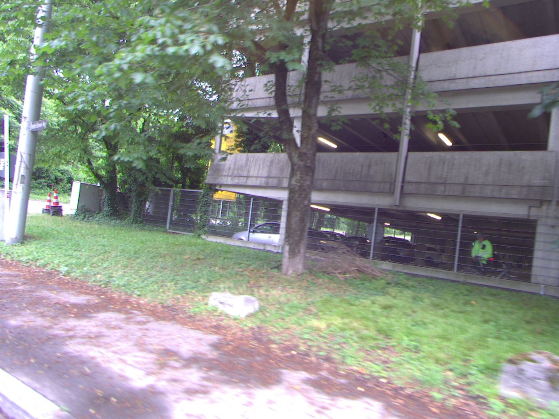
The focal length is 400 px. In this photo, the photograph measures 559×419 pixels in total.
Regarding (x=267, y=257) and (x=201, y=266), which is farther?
(x=267, y=257)

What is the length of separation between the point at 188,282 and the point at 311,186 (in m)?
2.95

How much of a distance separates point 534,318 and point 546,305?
1.63 metres

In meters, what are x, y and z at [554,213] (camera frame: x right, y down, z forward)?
(6.71, 0.08, 9.13)

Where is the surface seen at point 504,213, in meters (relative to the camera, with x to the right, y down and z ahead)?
(5.81, 0.09, 9.82)

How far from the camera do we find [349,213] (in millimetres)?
21002

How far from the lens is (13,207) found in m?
9.85

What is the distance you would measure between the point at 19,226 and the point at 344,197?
8.59 meters

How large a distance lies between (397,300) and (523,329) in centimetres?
194

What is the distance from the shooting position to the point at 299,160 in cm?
818

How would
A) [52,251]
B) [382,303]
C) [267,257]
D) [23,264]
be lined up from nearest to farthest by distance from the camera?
1. [382,303]
2. [23,264]
3. [52,251]
4. [267,257]

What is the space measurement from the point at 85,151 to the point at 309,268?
986cm

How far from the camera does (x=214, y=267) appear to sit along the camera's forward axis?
8995 millimetres

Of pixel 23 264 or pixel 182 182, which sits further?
pixel 182 182

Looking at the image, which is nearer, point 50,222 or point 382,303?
point 382,303

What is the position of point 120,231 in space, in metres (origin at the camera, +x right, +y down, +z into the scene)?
(-5.48, 0.77, 14.58)

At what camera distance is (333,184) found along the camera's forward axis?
12820mm

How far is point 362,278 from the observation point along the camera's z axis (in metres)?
8.10

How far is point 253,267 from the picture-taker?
362 inches

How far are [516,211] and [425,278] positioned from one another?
2827 mm

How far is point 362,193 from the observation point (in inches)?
489

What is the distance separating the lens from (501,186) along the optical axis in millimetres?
9791

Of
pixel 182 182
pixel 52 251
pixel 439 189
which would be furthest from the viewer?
pixel 182 182
